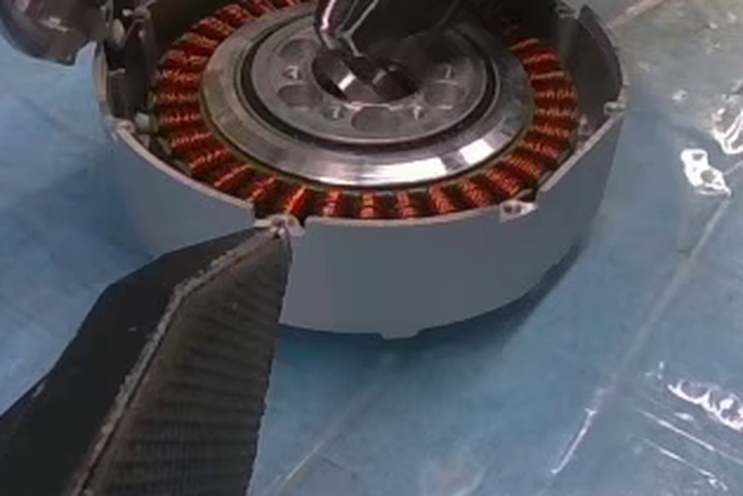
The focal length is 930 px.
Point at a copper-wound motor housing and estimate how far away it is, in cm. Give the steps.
Pixel: (432, 206)
Opposite edges: (101, 101), (604, 180)
Span in pixels = sqrt((604 - 101)^2 + (180 - 101)^2) = 509 px
True span ≈ 8.5 cm
Depth = focal length * true span / span in pixels = 930 * 8.5 / 509 = 15.5 cm
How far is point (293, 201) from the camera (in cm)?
14.4
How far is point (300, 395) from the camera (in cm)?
14.5
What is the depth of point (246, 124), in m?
0.156
